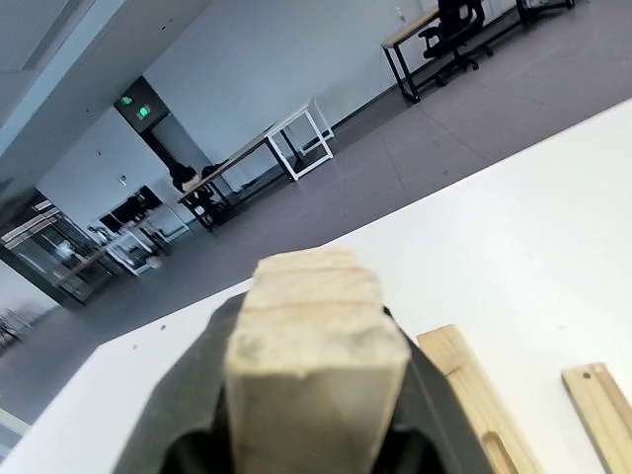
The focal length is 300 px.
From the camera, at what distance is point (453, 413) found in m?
0.06

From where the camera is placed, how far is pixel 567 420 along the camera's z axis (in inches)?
7.17

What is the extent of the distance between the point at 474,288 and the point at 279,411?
285 mm

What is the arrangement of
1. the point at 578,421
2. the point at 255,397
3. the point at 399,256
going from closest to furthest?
the point at 255,397
the point at 578,421
the point at 399,256

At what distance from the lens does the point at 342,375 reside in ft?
0.18

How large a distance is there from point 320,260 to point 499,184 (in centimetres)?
38.6

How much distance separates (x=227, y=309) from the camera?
80 millimetres

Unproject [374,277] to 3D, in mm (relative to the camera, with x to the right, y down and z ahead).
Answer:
(16, 5, 77)

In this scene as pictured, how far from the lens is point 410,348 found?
2.77 inches

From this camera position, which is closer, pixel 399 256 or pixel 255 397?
pixel 255 397

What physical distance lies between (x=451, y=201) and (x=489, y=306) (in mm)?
185

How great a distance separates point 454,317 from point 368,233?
0.21 meters

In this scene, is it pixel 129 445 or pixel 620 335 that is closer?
pixel 129 445

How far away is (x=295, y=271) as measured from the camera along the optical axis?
79mm

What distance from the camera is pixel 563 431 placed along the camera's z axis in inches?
7.06

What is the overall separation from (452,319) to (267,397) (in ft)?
0.86

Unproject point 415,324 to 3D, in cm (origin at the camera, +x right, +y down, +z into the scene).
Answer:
(10.2, 6.6, 29.8)

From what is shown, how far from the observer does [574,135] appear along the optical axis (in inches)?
14.01

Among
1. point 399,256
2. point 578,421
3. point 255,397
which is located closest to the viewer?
point 255,397

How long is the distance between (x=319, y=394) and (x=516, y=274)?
0.29m

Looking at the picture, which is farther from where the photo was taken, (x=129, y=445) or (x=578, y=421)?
(x=578, y=421)

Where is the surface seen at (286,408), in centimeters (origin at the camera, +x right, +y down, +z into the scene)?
(-0.5, 2.9, 5.7)

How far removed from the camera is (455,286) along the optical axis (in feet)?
1.00
